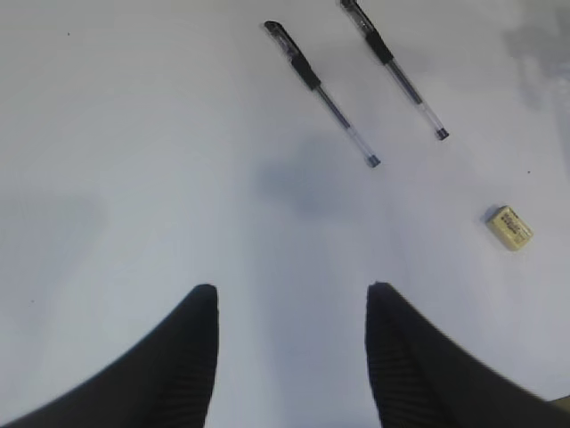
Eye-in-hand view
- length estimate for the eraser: 3.5 centimeters
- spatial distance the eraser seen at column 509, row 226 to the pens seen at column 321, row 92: 19.2 centimeters
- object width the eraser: 2.3 centimeters
